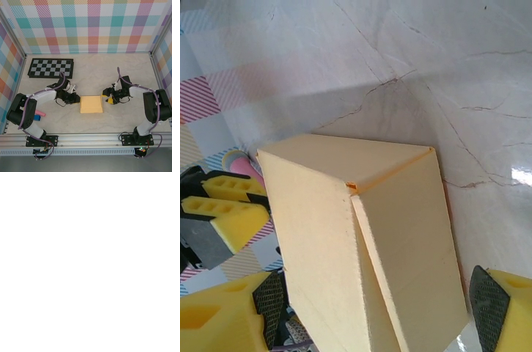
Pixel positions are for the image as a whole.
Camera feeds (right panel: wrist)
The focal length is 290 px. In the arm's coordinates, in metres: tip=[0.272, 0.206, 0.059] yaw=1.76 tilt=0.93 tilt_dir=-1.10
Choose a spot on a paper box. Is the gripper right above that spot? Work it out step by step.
Paper box: pixel (396, 243)
Spot straight below the gripper: (476, 212)
Error right in the picture: about -0.011 m
Error up in the picture: about -0.006 m
Picture right, in the arm's axes = (cos(yaw), sin(yaw)) = (cos(1.76), sin(1.76)) = (-0.188, 0.982)
Picture up, in the arm's axes = (-sin(yaw), cos(yaw)) = (-0.982, -0.188)
Move = error right * picture right + error up * picture up = -0.011 * (-0.188, 0.982) + (-0.006) * (-0.982, -0.188) = (0.008, -0.010) m
New position = tip + move = (0.272, 0.206) + (0.008, -0.010) = (0.280, 0.196) m
Distance to move = sqrt(0.008^2 + (-0.010)^2) = 0.013 m
Lined up (within 0.02 m)? 0.013 < 0.02, so yes
